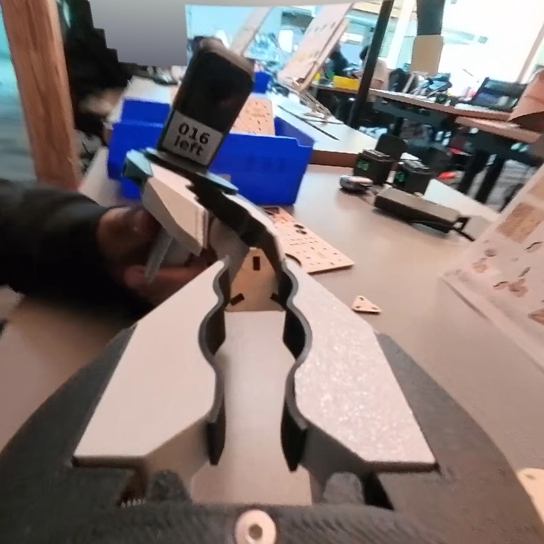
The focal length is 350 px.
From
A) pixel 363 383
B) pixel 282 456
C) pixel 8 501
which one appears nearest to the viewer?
pixel 8 501

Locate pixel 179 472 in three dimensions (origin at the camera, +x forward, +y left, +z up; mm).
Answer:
(66, 19, -40)

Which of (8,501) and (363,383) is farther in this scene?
(363,383)

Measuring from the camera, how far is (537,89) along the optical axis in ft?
6.356

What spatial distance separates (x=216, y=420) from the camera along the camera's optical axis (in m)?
0.069

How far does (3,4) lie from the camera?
140.7 centimetres

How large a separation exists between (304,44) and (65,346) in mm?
1409

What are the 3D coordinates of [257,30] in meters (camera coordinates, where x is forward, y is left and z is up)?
(2.168, 0.101, 1.424)

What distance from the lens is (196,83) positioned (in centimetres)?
24.6

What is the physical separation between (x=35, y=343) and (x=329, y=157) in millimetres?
754

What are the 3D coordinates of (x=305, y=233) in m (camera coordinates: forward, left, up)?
(0.487, -0.044, 0.051)

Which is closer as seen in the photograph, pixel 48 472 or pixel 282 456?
pixel 48 472

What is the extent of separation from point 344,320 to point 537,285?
34.0cm

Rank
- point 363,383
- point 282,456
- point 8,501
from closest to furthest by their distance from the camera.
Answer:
point 8,501
point 363,383
point 282,456

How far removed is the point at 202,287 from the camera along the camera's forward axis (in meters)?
0.111

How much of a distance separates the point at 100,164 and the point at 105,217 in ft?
1.343

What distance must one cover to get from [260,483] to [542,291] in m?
0.318

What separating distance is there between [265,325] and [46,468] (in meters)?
0.251

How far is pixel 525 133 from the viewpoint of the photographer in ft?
6.019

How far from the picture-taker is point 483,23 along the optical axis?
5.324m

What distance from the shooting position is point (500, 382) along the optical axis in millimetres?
291

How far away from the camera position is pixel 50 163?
1.735 meters
